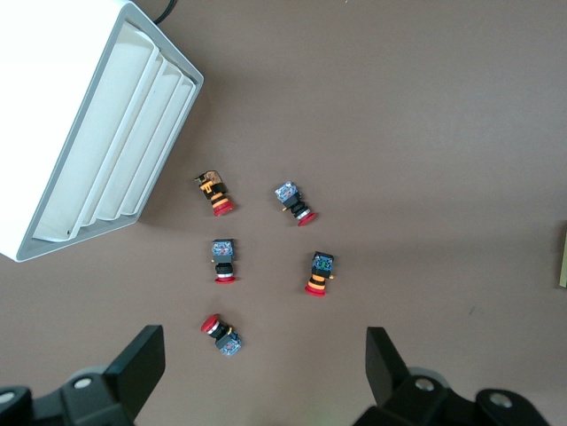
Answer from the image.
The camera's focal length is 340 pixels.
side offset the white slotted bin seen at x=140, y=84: Left 16.1 cm
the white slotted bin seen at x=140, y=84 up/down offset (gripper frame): Up 19.5 cm
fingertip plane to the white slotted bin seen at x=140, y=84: 25.4 cm
